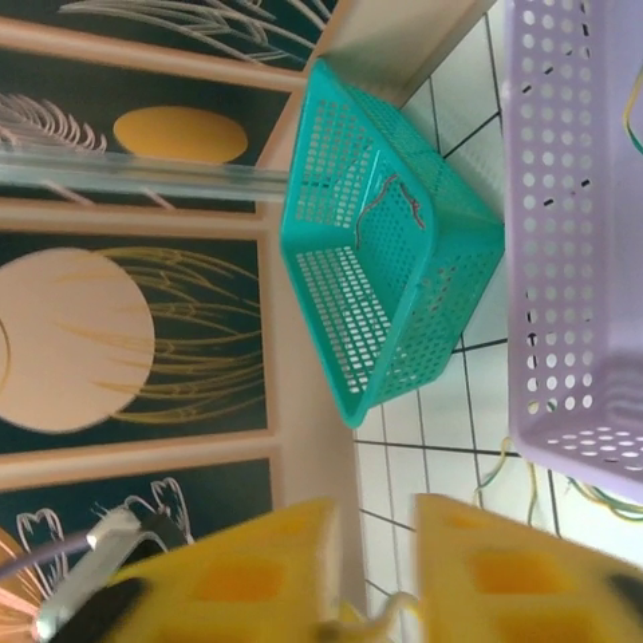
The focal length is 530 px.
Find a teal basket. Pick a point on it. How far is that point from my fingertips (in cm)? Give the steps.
Where the fingertips would meet: at (375, 522), depth ~ 9.3 cm
Teal basket: at (393, 248), depth ~ 65.5 cm
Forward = object depth - fingertip depth = 65.5 - 9.3 = 56.2 cm
Right of the fingertips ~ 3.4 cm
Down from the fingertips ~ -13.1 cm
Distance = sqrt(forward**2 + right**2 + down**2) = sqrt(56.2**2 + 3.4**2 + (-13.1)**2) = 57.8 cm
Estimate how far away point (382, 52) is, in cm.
58.5
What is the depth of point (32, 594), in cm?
62.6
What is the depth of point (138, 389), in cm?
76.6
